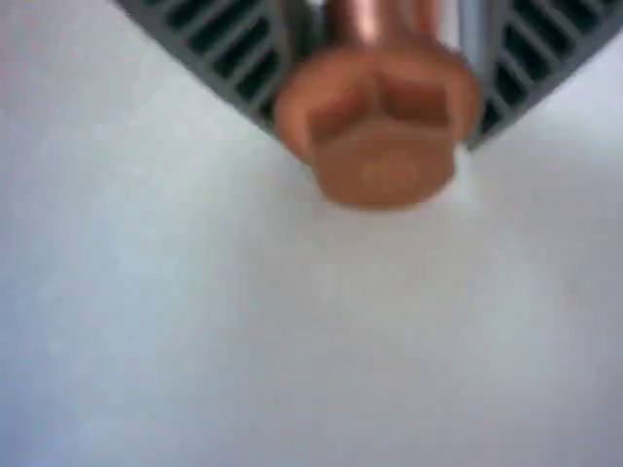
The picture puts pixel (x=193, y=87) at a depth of 11 centimetres.
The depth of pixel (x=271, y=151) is 12 centimetres.
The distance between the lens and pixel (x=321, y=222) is 13 centimetres.
